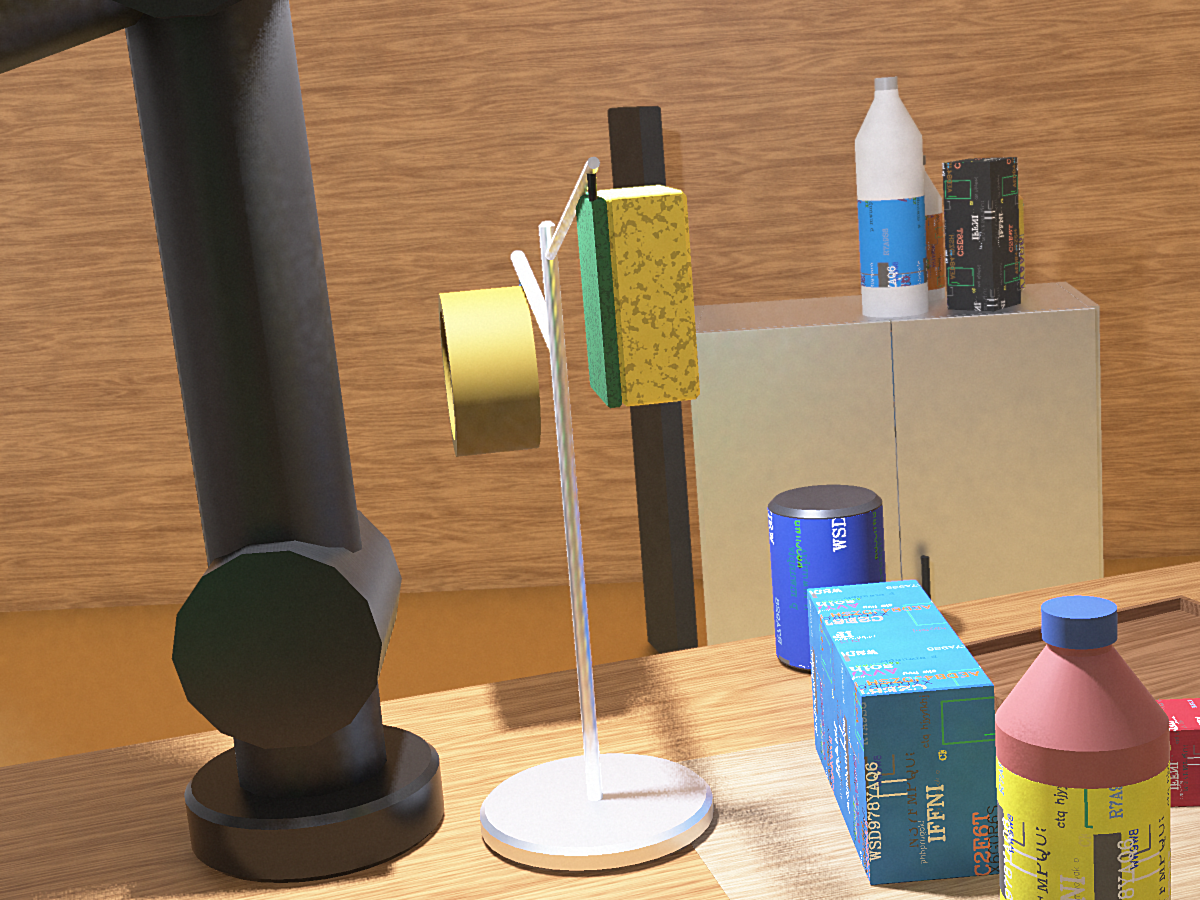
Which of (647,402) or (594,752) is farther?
(594,752)

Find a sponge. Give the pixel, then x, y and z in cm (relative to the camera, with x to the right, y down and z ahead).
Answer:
(638, 296), at (1.6, -6.2, 68.4)

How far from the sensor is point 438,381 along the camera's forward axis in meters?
3.65

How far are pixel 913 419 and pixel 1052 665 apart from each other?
157.7 centimetres

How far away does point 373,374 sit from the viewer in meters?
3.66

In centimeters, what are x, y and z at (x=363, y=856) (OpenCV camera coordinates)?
(-12.0, 20.7, 86.2)

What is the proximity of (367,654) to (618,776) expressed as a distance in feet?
0.55

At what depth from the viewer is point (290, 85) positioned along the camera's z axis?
827mm

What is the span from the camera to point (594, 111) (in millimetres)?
3489

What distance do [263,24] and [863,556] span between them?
1.644 ft

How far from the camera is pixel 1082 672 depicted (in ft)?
2.24

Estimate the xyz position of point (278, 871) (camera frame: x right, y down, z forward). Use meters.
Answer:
(-0.162, 0.213, 0.855)

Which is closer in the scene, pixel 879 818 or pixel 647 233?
pixel 647 233

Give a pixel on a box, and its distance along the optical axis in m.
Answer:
(904, 732), 0.792 m

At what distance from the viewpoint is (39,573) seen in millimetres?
3834

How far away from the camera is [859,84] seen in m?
3.43

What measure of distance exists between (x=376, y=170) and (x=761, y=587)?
162.1 centimetres

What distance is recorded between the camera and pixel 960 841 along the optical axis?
2.639 ft

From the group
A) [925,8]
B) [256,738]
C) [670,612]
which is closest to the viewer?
[256,738]
